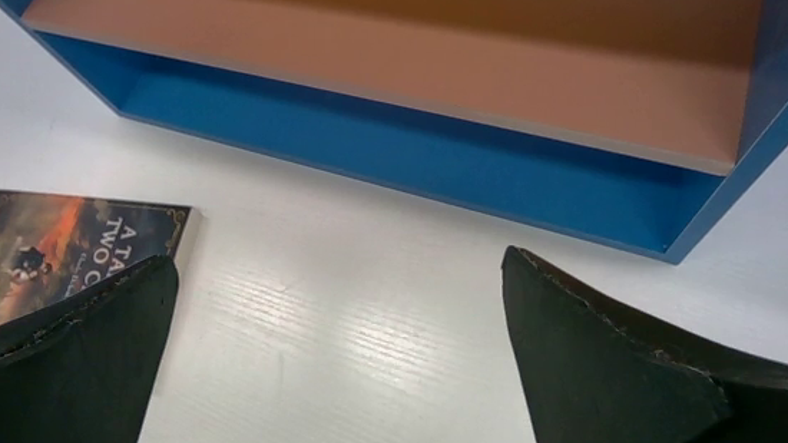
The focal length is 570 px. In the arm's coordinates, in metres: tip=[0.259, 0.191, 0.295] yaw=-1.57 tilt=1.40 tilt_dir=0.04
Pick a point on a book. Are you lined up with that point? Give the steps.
Book: pixel (40, 248)
Spot straight below the gripper: (443, 414)
Gap right in the picture ~ -0.330 m
Gap up in the picture ~ 0.140 m
Picture right, in the arm's axes = (cos(yaw), sin(yaw)) = (cos(-1.57), sin(-1.57)) = (0.001, -1.000)
Picture up, in the arm's axes = (-sin(yaw), cos(yaw)) = (1.000, 0.001)
Move = gap right * picture right + gap up * picture up = -0.330 * (0.001, -1.000) + 0.140 * (1.000, 0.001) = (0.140, 0.330) m
Target = tip + move = (0.259, 0.191) + (0.140, 0.330) = (0.399, 0.521) m
Distance to move = sqrt(0.140**2 + 0.330**2) = 0.358 m
Lined up (within 0.02 m)? 0.358 >= 0.02, so no
